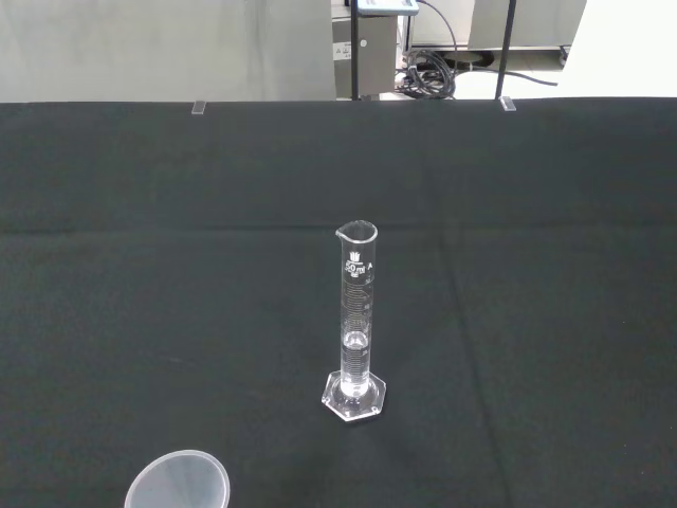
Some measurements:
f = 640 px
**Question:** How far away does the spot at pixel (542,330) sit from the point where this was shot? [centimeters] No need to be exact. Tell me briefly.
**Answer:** About 67 centimeters from the camera.

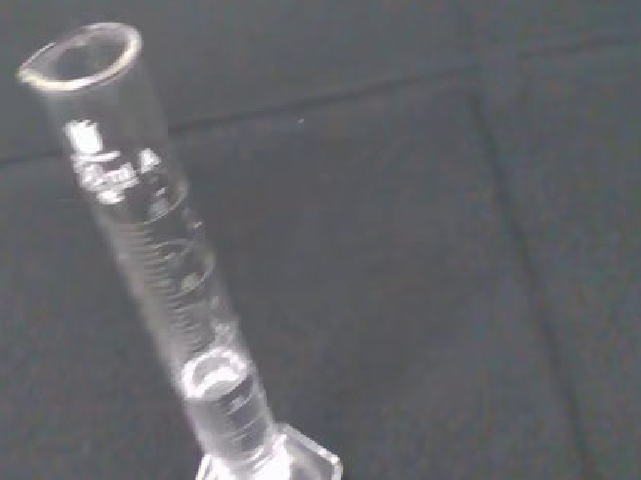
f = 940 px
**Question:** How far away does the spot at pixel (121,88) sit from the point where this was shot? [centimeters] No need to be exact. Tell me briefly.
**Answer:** About 22 centimeters from the camera.

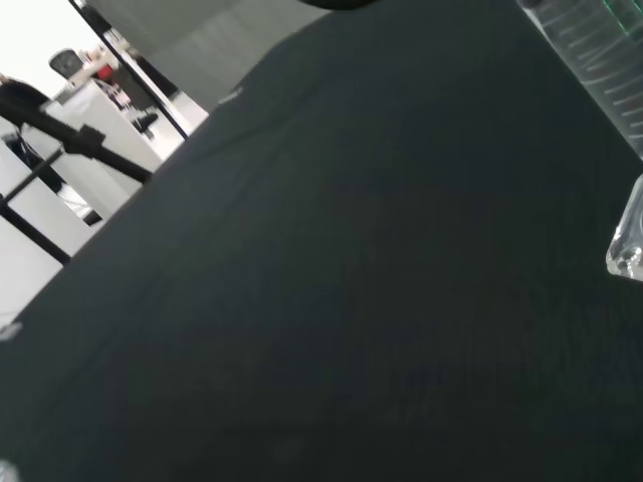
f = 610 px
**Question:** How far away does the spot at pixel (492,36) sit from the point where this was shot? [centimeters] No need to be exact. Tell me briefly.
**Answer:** About 43 centimeters from the camera.

